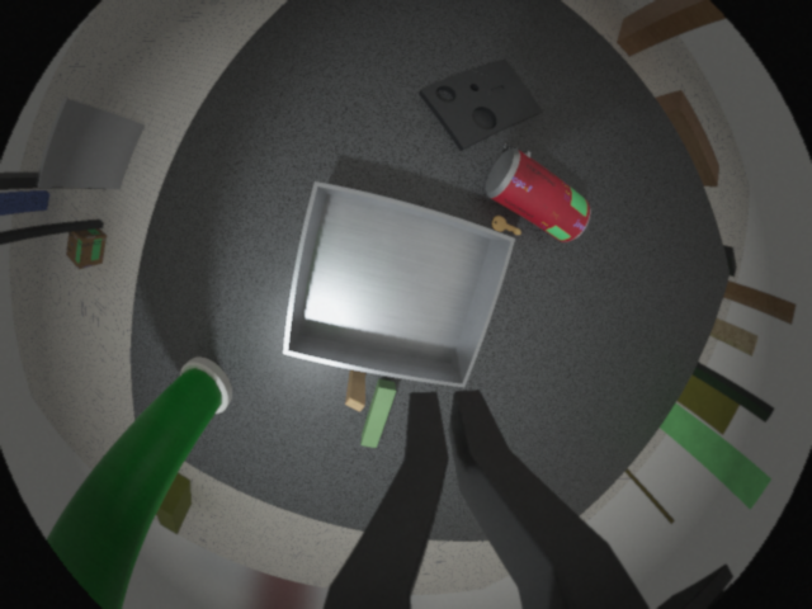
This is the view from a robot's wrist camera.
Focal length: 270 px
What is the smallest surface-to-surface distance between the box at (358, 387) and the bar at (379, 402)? 2.0 cm.
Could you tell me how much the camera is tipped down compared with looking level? 73°.
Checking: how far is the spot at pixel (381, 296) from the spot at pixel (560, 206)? 23.1 cm.
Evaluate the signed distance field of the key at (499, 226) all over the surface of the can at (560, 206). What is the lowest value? 1.7 cm.
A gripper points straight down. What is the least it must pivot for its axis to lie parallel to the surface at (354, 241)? 90°.
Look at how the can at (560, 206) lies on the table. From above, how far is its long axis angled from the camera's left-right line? 23°.
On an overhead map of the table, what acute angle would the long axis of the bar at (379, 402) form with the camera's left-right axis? 73°.
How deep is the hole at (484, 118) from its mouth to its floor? 1.2 cm.
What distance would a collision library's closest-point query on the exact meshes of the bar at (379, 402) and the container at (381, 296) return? 3.9 cm.
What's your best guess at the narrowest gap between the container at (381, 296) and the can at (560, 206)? 3.5 cm.
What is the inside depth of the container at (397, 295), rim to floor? 5.2 cm.
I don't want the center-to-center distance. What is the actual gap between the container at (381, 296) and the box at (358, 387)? 2.5 cm.
